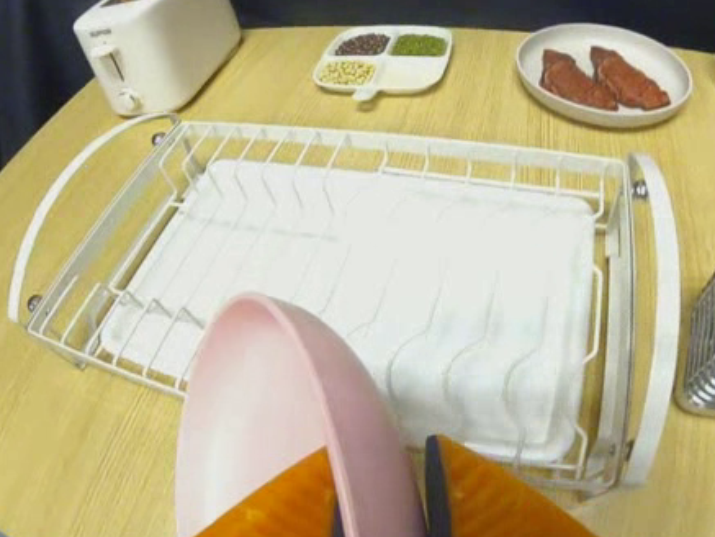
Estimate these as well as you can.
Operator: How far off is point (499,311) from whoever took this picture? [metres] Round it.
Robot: 0.35 m
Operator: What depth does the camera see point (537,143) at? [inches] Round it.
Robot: 18 in
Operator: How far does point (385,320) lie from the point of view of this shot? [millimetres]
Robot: 364 mm
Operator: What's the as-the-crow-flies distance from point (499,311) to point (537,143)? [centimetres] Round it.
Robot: 20 cm
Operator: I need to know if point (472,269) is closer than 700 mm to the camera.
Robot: yes
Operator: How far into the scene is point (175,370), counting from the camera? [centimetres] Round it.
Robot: 37 cm
